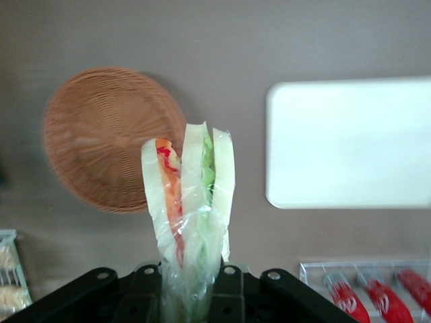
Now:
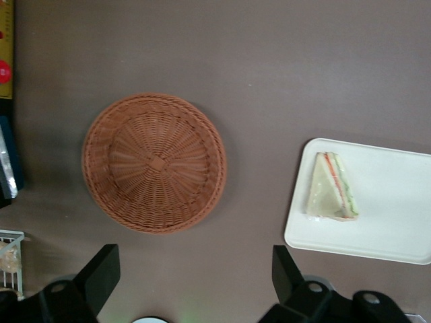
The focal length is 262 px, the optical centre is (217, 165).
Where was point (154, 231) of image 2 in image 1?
[130, 209]
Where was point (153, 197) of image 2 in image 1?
[125, 177]
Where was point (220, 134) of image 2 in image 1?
[178, 100]
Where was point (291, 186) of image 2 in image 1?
[264, 142]
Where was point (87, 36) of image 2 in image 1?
[23, 22]
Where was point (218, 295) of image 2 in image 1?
hidden
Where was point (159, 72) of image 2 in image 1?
[102, 46]
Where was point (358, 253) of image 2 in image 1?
[351, 203]
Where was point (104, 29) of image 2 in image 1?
[37, 11]
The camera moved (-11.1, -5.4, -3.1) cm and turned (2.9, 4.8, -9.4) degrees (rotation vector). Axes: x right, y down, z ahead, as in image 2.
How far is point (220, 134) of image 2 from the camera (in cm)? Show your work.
In image 1: (178, 100)
Lens distortion: small
With the camera's turn undone = (178, 100) rotated by (-2.9, -4.8, 9.4) degrees = (166, 106)
Shift in x = 166 - 220 = -54 px
Pixels from centre = 166 - 217 = -51 px
Depth = (focal length * move right - pixels from centre * move ahead) / shift = (262 * (-11.1) - (-51) * (-3.1)) / (-54) = (-2908.2 - 158.1) / (-54) = -3066.3 / (-54) = 56.8 cm
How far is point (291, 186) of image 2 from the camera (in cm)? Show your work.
In image 1: (264, 142)
Lens distortion: small
With the camera's turn undone = (264, 142) rotated by (-2.9, -4.8, 9.4) degrees = (244, 162)
Shift in x = 244 - 291 = -47 px
Pixels from centre = 244 - 217 = 27 px
Depth = (focal length * move right - pixels from centre * move ahead) / shift = (262 * (-11.1) - 27 * (-3.1)) / (-47) = (-2908.2 - (-83.7)) / (-47) = -2824.5 / (-47) = 60.1 cm
